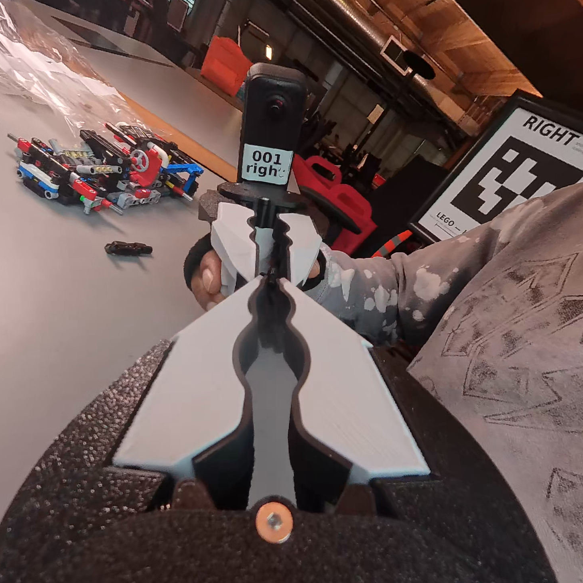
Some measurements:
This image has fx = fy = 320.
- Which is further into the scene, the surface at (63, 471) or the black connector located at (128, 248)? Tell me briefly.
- The black connector located at (128, 248) is more distant.
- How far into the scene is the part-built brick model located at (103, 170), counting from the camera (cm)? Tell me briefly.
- 33.7 cm.
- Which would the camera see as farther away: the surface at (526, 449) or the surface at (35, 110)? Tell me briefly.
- The surface at (35, 110), it's more distant.
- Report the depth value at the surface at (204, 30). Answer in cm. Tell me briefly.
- I'd estimate 497.7 cm.
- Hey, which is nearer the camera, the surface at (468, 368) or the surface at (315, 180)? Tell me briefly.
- The surface at (468, 368) sits closer.
